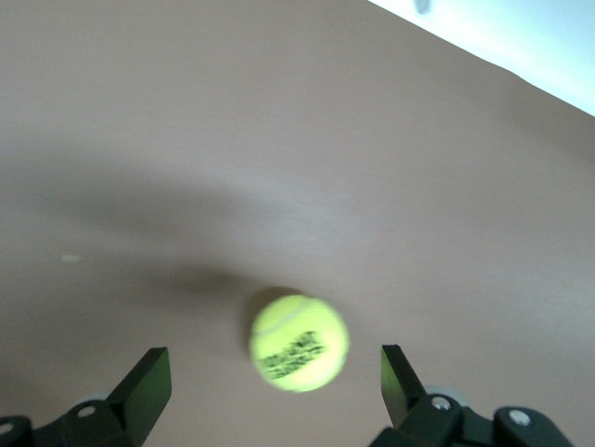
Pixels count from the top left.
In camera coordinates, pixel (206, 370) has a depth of 11.2 in.
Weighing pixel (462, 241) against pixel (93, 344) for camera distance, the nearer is pixel (93, 344).
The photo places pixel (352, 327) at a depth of 12.2 in.
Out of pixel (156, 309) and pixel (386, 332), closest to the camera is pixel (156, 309).
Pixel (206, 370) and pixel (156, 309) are 2.5 in apart.
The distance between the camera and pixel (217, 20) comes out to 10.9 in.
